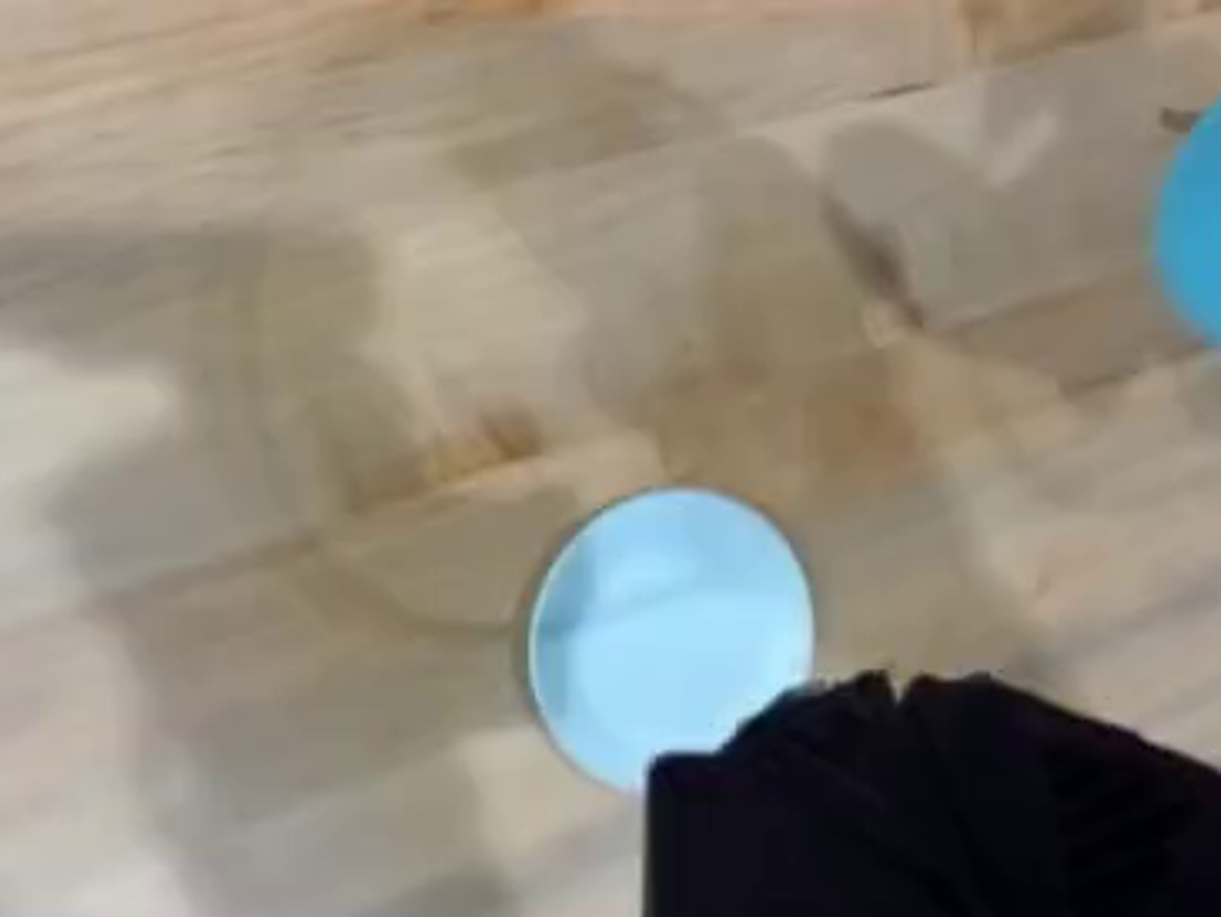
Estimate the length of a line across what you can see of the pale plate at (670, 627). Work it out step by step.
True size ≈ 11.7 cm
Opposite edges: (536, 715), (785, 536)
Size in pixels = √((785 - 536)² + (715 - 536)²) = 307 px
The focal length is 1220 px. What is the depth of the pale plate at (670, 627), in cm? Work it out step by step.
Distance = focal length × true size / size in pixels = 1220 × 11.7 / 307 = 46.5 cm
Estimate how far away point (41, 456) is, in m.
0.375
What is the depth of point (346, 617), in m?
0.417
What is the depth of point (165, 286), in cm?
38.0
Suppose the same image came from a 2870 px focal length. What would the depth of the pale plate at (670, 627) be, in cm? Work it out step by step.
Distance = focal length × true size / size in pixels = 2870 × 11.7 / 307 = 109.4 cm
